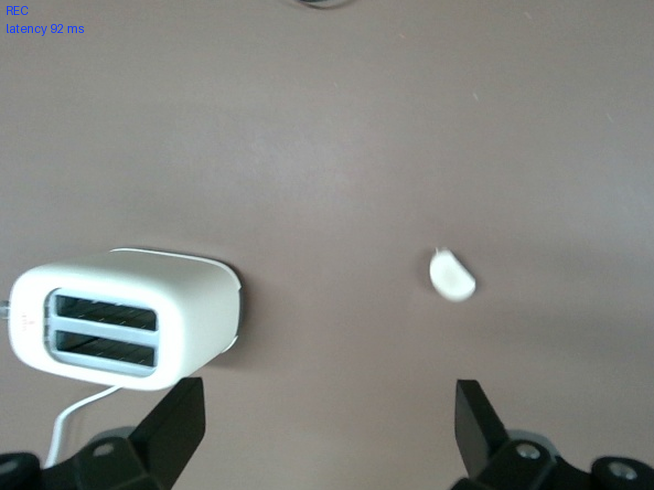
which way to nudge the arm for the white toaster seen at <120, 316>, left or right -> left
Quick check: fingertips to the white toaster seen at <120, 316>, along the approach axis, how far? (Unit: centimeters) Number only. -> 33.0
